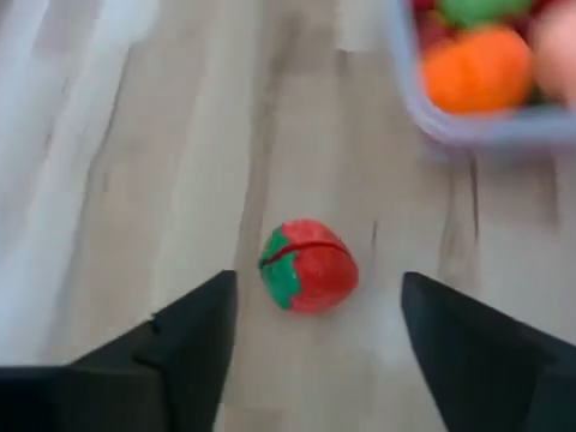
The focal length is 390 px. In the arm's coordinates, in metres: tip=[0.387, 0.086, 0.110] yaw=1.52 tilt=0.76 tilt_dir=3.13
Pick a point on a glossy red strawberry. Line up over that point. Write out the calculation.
Glossy red strawberry: pixel (307, 264)
Spot straight below the gripper: (313, 334)
Gap right in the image ≈ -0.002 m
Gap up in the image ≈ 0.026 m
Image right, in the arm's axes = (cos(yaw), sin(yaw)) = (cos(1.52), sin(1.52)) = (0.051, 0.999)
Image up, in the arm's axes = (-sin(yaw), cos(yaw)) = (-0.999, 0.051)
Move = gap right × image right + gap up × image up = -0.002 × (0.051, 0.999) + 0.026 × (-0.999, 0.051) = (-0.026, -0.001) m
Goal = tip + move = (0.387, 0.086) + (-0.026, -0.001) = (0.361, 0.085) m
Length of the move = √((-0.026)² + (-0.001)²) = 0.026 m
Lined up to begin with (within 0.02 m)? 0.026 ≥ 0.02, so no
